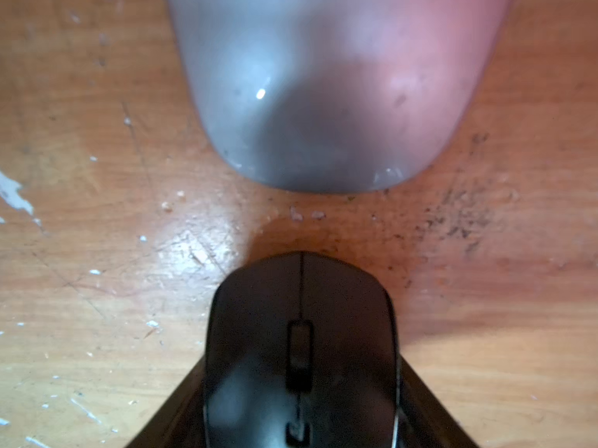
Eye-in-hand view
The surface at [318, 407] and the surface at [36, 276]: which is further from the camera?
Answer:
the surface at [36, 276]
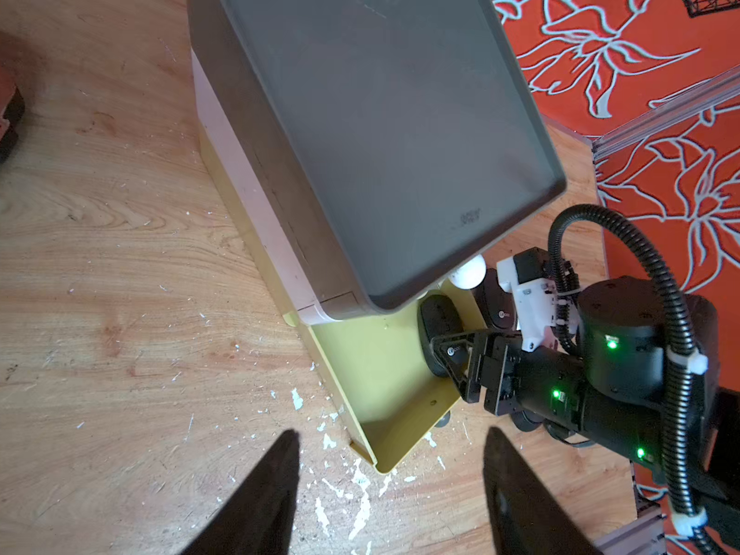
The surface at [528, 200] and the surface at [173, 21]: which is further from the camera?
Answer:
the surface at [173, 21]
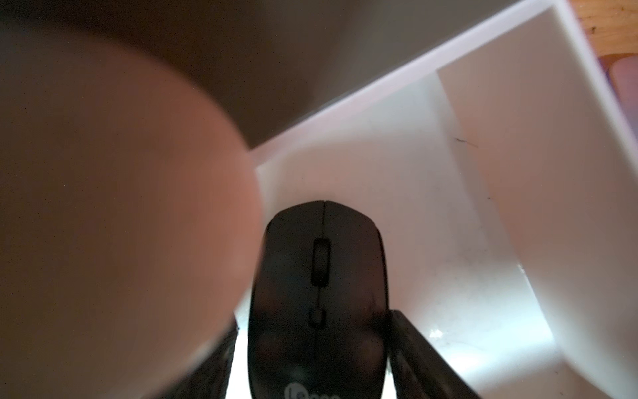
The surface at [448, 127] and the surface at [304, 315]: which is further from the camera?
Answer:
the surface at [448, 127]
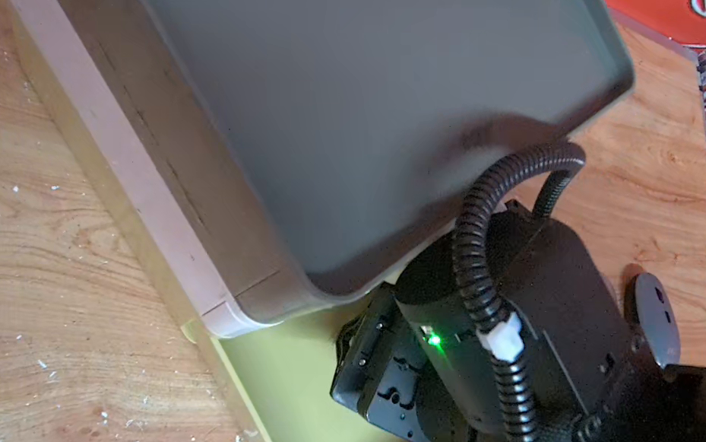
The surface at [680, 43] and the surface at [150, 303]: which is further from the camera?
Answer:
the surface at [680, 43]
